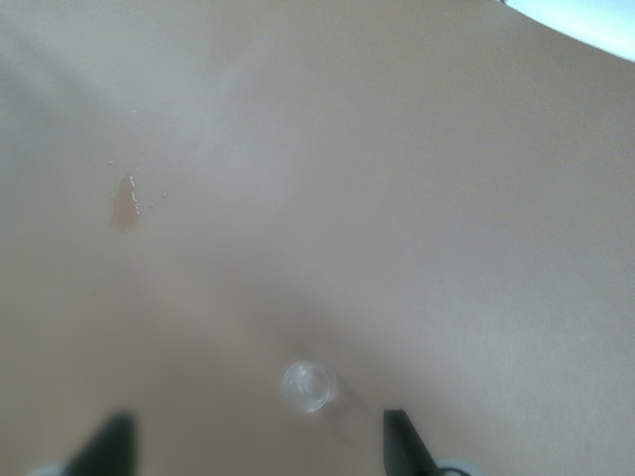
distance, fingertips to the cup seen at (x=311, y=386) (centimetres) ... 33.1
